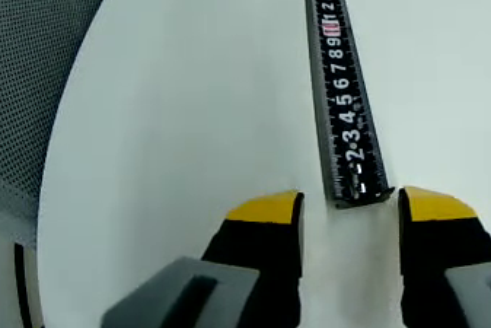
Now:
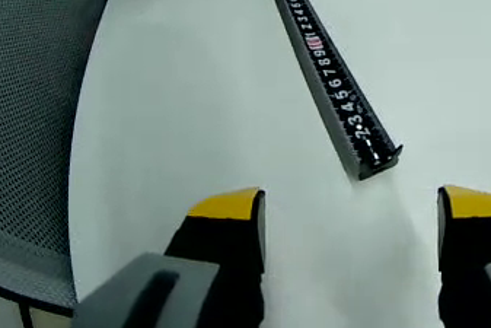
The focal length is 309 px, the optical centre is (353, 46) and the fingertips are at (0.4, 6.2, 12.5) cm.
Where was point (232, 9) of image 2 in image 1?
out of view
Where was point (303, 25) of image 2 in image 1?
[325, 4]
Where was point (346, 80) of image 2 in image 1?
[354, 83]
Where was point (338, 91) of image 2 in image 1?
[342, 94]
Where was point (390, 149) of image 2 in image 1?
[381, 185]
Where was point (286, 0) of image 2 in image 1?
out of view
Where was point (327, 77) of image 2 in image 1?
[333, 75]
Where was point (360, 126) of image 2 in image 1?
[355, 145]
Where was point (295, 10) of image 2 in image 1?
out of view
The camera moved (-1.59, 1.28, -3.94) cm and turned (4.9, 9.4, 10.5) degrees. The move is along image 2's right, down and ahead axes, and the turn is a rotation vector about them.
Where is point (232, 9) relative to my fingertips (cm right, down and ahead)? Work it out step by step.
In image 1: out of view, so can't triangulate
Depth ≈ 26.5 cm
Right of the camera ≈ -11.1 cm
Down from the camera ≈ -3.4 cm
Offset = (right, down, depth) - fingertips = (-11.1, -3.4, 26.5) - (0.4, 6.2, 12.5) = (-11.5, -9.6, 14.0) cm
Between the fingers? no
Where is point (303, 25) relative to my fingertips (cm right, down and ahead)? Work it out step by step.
In image 1: (325, 4)
Lens distortion: small
Corrected for the turn = (325, 4) rotated by (-4.9, -9.4, -10.5) degrees = (268, 40)
Parallax in x = 268 - 303 = -35 px
Pixels from centre = 268 - 353 = -85 px
Depth = (focal length * move right - pixels from centre * move ahead) / parallax = (309 * (-1.59) - (-85) * (-3.94)) / (-35) = (-491.31 - 334.9) / (-35) = -826.21 / (-35) = 23.6 cm
Right of the camera = (x - centre x) * depth / focal length = (303 - 353) * 23.6 / 309 = -3.8 cm
Down from the camera = (y - centre y) * depth / focal length = (25 - 46) * 23.6 / 309 = -1.6 cm
Offset = (right, down, depth) - fingertips = (-3.8, -1.6, 23.6) - (0.4, 6.2, 12.5) = (-4.2, -7.8, 11.1) cm
Between the fingers? no
